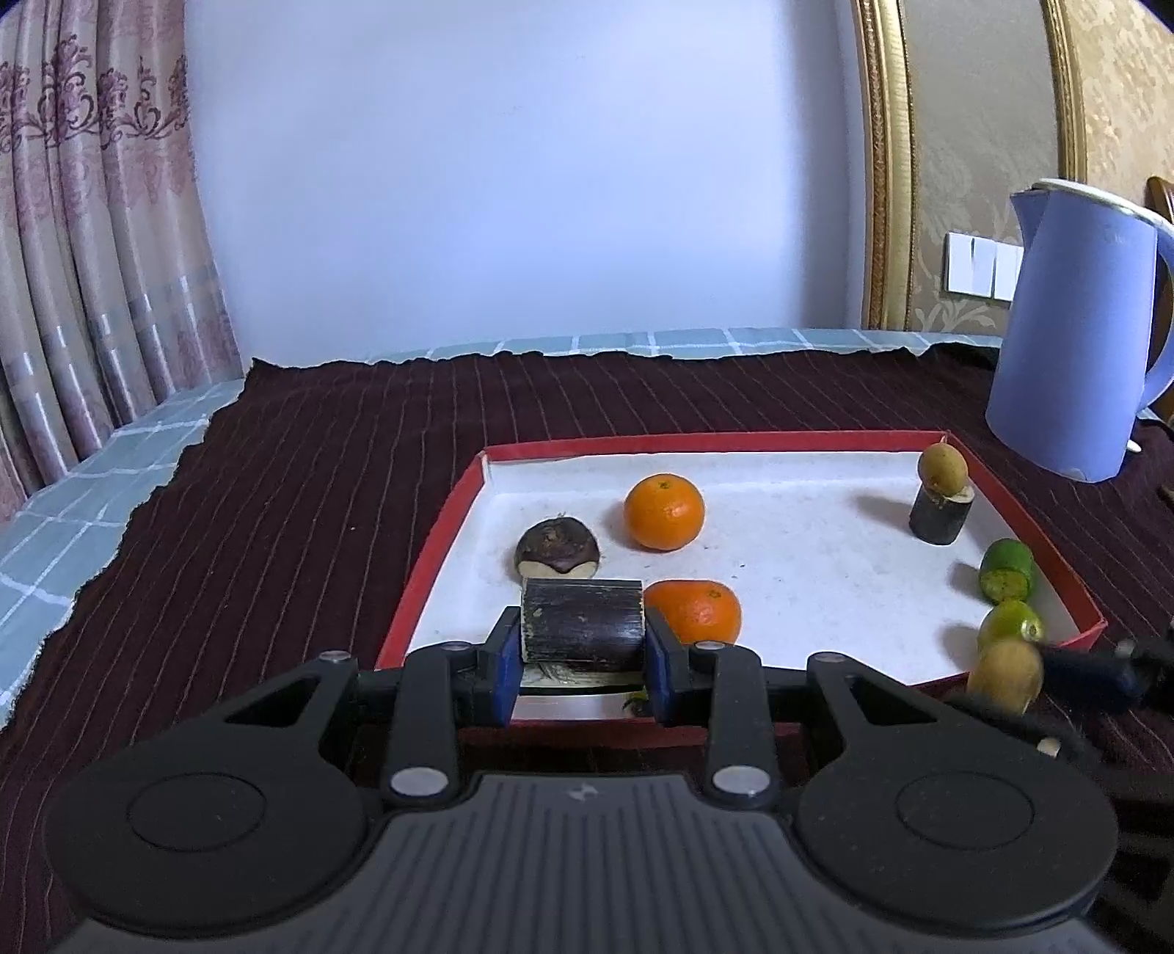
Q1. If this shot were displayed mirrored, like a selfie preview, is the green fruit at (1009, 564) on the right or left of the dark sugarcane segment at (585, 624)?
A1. left

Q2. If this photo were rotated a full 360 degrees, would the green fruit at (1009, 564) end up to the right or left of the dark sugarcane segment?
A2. right

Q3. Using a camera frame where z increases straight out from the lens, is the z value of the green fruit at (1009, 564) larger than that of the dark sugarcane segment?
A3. yes

